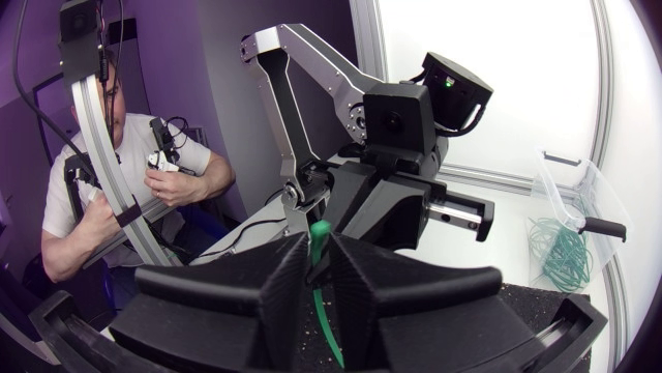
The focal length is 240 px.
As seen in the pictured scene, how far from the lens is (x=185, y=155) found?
0.60 meters

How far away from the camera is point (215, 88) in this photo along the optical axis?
120.5 cm

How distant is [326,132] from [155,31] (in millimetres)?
1767

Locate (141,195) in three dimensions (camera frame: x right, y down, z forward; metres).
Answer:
(-0.492, 0.056, 0.504)

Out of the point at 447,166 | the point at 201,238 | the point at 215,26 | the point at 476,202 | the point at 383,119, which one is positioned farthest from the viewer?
the point at 215,26

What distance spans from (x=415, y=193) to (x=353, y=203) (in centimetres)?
4.1

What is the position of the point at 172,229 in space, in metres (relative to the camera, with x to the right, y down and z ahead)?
(-0.518, 0.190, 0.686)

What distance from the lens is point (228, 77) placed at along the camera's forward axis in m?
1.24

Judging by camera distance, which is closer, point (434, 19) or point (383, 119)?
point (383, 119)

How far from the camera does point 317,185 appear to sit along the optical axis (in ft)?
1.42

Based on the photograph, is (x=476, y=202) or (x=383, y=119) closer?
(x=476, y=202)

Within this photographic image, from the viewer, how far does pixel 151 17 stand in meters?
1.26

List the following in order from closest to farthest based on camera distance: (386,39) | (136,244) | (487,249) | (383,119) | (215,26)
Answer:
1. (383,119)
2. (136,244)
3. (487,249)
4. (386,39)
5. (215,26)

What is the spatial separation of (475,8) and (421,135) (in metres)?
0.58

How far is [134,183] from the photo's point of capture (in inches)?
19.18

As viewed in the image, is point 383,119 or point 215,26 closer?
point 383,119

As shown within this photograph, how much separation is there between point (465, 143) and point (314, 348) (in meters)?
0.63

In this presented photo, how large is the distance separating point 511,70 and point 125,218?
804 mm

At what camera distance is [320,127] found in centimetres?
195.4

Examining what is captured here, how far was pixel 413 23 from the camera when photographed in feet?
1.71

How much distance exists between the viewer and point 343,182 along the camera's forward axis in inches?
6.52

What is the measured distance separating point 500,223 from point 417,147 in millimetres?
459

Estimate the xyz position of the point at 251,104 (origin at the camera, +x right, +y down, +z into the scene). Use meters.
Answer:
(-0.439, -0.447, 1.402)
